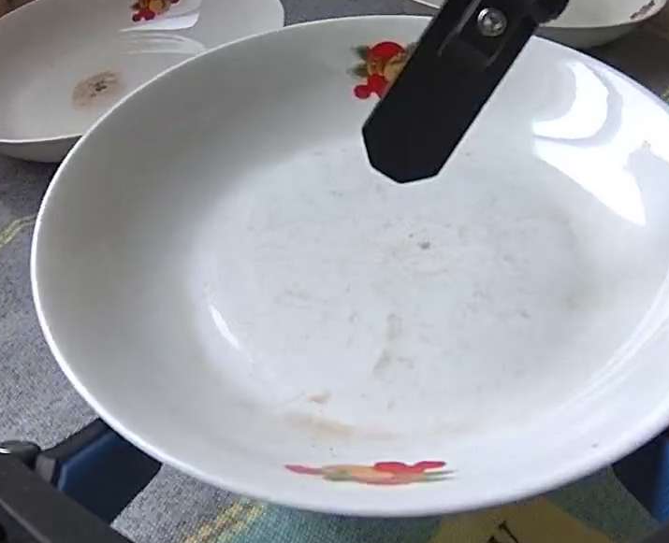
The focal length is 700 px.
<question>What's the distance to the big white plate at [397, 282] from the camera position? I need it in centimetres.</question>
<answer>17.2 cm.</answer>
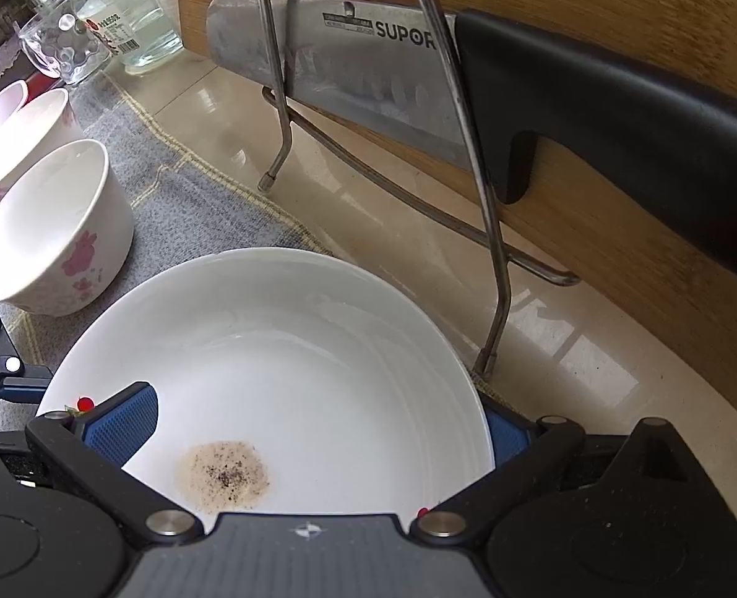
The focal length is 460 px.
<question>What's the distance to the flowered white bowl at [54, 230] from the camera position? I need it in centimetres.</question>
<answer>24.1 cm.</answer>
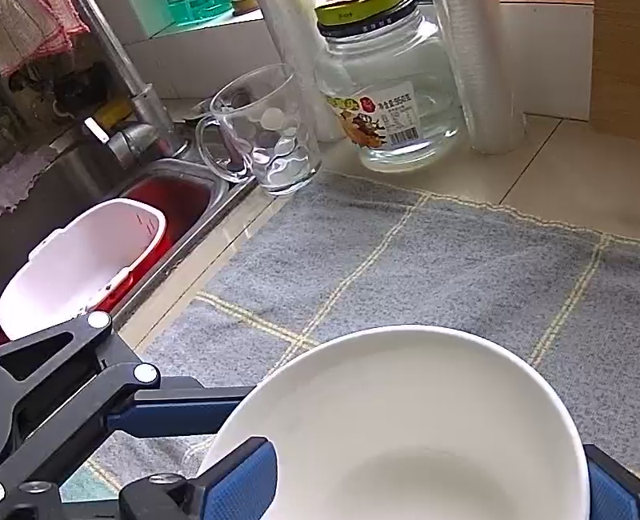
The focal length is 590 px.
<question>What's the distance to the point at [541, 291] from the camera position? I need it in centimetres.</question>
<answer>33.8 cm.</answer>
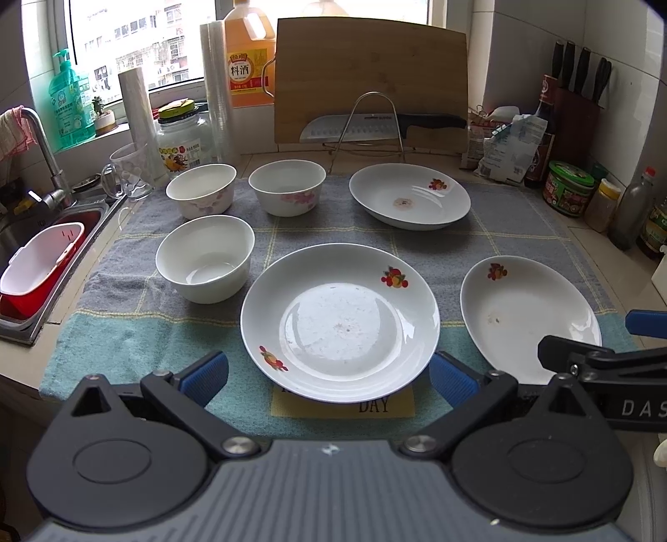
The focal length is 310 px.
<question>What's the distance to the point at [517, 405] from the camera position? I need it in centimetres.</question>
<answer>8.0 cm.</answer>
